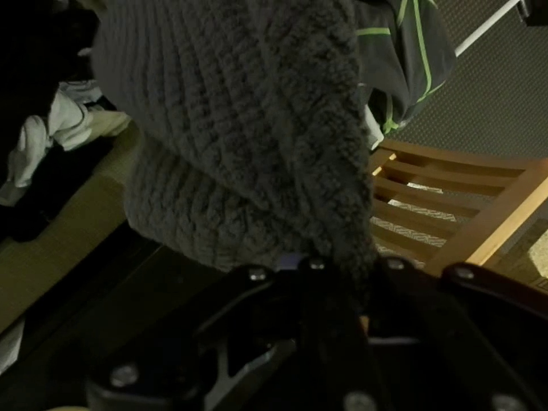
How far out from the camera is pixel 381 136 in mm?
563

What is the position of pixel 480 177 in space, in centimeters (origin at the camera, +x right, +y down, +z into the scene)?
(41.1, -5.5, 85.6)

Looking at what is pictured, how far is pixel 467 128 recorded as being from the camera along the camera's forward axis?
6.836ft

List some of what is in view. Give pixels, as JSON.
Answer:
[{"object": "towel", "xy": [243, 114]}]

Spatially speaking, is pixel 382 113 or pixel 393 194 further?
pixel 393 194

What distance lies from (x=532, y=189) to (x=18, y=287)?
916mm

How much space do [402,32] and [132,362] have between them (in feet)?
1.764

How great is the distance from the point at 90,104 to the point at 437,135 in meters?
1.656

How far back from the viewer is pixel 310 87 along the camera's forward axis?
13.5 cm

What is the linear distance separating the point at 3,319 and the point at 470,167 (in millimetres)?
973

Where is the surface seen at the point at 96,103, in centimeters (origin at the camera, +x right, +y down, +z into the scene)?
(-35.1, -20.2, 81.5)

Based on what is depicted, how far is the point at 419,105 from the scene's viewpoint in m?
0.593

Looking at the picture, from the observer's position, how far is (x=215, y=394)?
3.82 inches

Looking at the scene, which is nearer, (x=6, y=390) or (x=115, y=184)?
(x=6, y=390)

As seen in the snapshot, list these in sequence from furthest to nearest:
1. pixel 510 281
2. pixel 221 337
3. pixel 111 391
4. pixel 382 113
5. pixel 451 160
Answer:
1. pixel 451 160
2. pixel 382 113
3. pixel 510 281
4. pixel 221 337
5. pixel 111 391

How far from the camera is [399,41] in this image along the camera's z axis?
0.529 metres

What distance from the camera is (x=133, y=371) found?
84mm

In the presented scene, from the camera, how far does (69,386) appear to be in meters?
0.656
